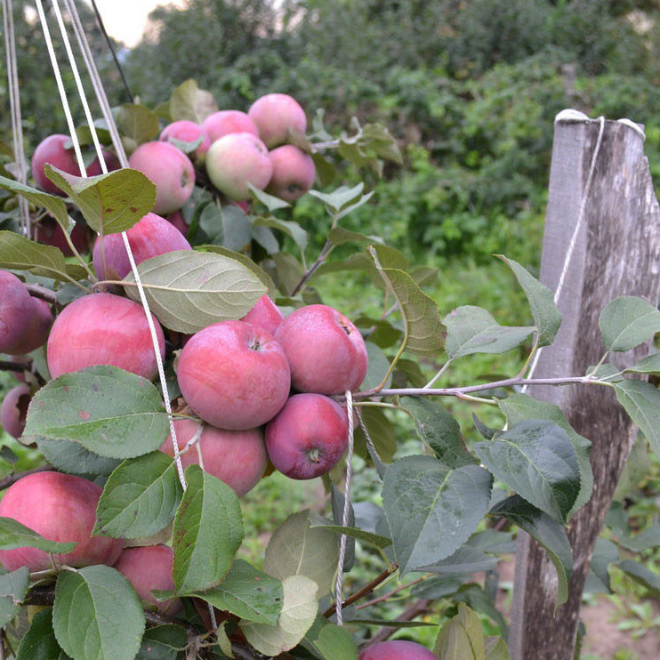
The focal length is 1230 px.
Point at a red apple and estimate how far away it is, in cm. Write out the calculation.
Position in the image: (57, 521)
Edges: (5, 490), (117, 559)
Size in the image = sqrt((117 - 5)^2 + (559 - 490)^2) = 132 px
Real size: about 7.8 cm
Distance from the camera = focal length * real size / size in the image = 1230 * 7.8 / 132 = 72.7 cm
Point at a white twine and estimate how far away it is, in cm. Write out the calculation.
Position in the image: (344, 519)
Edges: (337, 623), (350, 393)
Size in the image = sqrt((350 - 337)^2 + (623 - 393)^2) = 230 px
Real size: about 13.8 cm
Distance from the camera = focal length * real size / size in the image = 1230 * 13.8 / 230 = 73.8 cm
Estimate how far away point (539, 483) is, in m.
0.717
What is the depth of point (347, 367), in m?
0.747
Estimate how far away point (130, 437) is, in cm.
68.4
